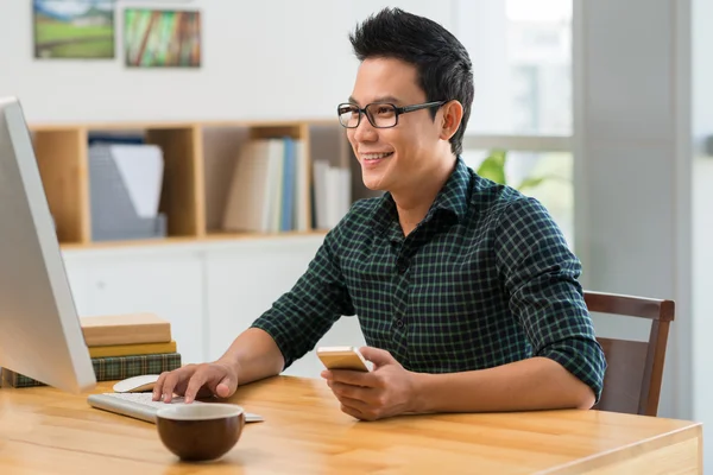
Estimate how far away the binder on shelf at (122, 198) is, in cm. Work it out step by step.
Edges: (126, 144), (126, 239)
Real size ≈ 31.5 cm
Apparent size = 239 − 144 = 95 px
Focal length ≈ 1780 px
Depth = focal length × real size ÷ apparent size = 1780 × 31.5 ÷ 95 = 590.2 cm
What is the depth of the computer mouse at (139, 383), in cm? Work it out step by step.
Edges: (112, 386), (156, 381)
Real size ≈ 7.3 cm
Apparent size = √((156 − 112)² + (386 − 381)²) = 44 px
Depth = focal length × real size ÷ apparent size = 1780 × 7.3 ÷ 44 = 295.3 cm
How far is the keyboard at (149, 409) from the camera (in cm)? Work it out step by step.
Edges: (100, 394), (251, 423)
Real size ≈ 23.8 cm
Apparent size = √((251 − 100)² + (423 − 394)²) = 154 px
Depth = focal length × real size ÷ apparent size = 1780 × 23.8 ÷ 154 = 275.1 cm
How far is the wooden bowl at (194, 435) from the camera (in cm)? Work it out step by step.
Edges: (155, 423), (244, 423)
Real size ≈ 11.1 cm
Apparent size = 244 − 155 = 89 px
Depth = focal length × real size ÷ apparent size = 1780 × 11.1 ÷ 89 = 222.0 cm
